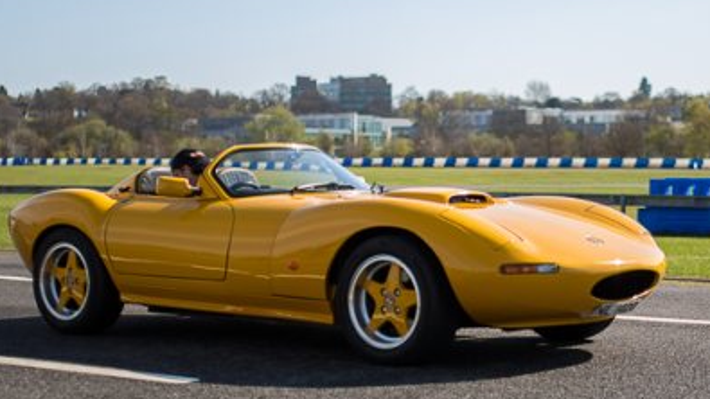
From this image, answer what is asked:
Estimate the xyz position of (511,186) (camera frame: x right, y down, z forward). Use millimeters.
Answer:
(6125, -522, 48986)

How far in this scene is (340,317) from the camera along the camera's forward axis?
7.37 metres

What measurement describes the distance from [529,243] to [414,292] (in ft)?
2.31

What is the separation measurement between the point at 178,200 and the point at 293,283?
1.40 meters

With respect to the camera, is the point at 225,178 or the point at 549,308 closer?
the point at 549,308

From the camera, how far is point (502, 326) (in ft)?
23.3

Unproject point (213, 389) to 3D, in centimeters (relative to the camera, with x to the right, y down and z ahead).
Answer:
(-73, 97, 658)

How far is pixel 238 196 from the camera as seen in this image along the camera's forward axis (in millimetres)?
8331

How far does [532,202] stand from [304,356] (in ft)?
6.66

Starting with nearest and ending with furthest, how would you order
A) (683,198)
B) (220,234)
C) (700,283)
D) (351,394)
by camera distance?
(351,394)
(220,234)
(700,283)
(683,198)

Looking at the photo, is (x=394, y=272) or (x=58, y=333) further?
(x=58, y=333)

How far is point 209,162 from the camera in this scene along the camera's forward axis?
871cm

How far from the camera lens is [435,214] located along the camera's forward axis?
7098mm

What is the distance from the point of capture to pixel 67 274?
904 cm

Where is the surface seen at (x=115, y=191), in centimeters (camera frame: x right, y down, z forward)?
(-172, -6, 919)

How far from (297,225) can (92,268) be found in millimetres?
1866

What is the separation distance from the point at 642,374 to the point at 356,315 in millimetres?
1658

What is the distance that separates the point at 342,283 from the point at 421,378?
0.86 m

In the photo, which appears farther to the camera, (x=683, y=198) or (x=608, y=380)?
(x=683, y=198)

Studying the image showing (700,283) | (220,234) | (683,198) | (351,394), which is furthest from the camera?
(683,198)

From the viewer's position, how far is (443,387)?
650cm

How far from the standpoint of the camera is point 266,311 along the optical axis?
788 cm

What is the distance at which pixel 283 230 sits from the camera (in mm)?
7740
